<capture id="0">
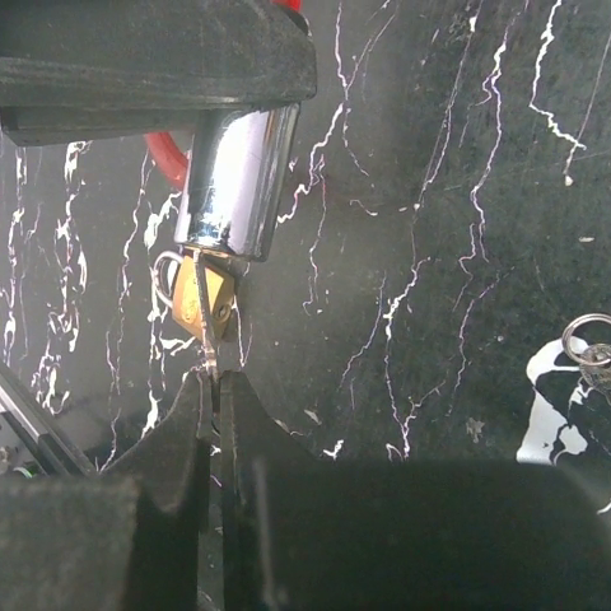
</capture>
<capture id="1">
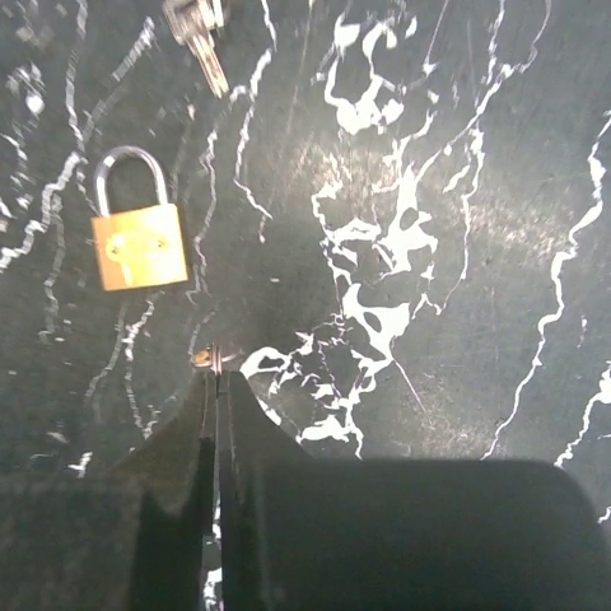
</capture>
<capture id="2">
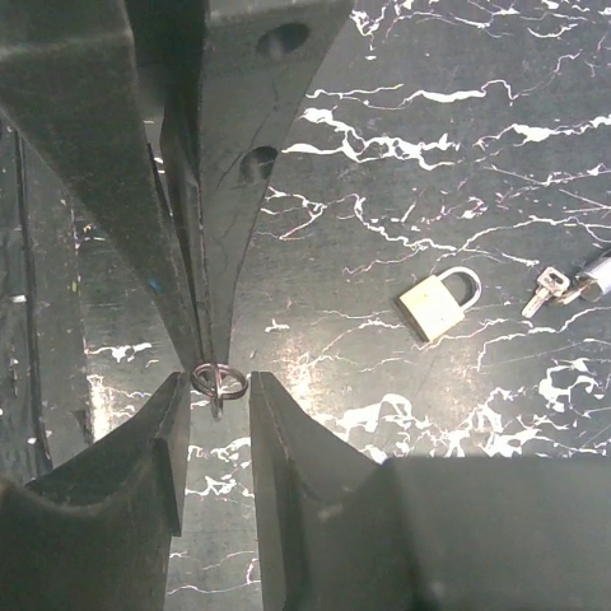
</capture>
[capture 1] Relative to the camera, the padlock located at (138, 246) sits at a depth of 224 mm.
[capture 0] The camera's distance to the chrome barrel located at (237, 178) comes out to 130 mm.
